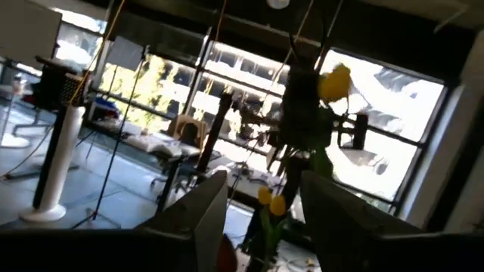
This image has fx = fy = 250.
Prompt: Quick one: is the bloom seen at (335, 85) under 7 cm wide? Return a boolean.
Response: True

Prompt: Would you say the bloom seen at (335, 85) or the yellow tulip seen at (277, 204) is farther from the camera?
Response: That would be the yellow tulip.

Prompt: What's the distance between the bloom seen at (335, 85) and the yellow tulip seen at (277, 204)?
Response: Estimated: 38.0 cm.

